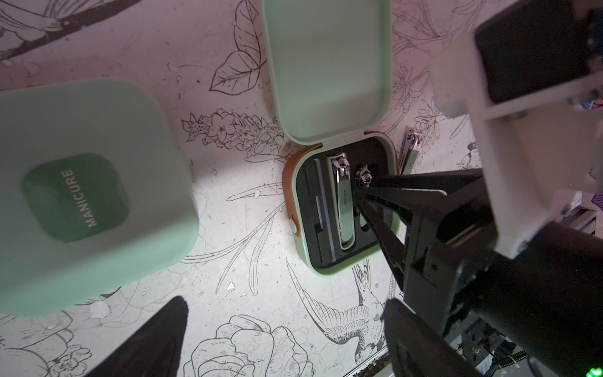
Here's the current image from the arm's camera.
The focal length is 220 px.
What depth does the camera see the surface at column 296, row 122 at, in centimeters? 18.5 centimeters
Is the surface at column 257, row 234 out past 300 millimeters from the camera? no
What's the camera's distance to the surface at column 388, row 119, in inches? 9.0 inches
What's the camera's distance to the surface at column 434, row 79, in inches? 4.2 inches
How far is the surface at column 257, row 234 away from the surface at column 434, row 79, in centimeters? 15.2 centimeters
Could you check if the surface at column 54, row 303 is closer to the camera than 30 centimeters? yes
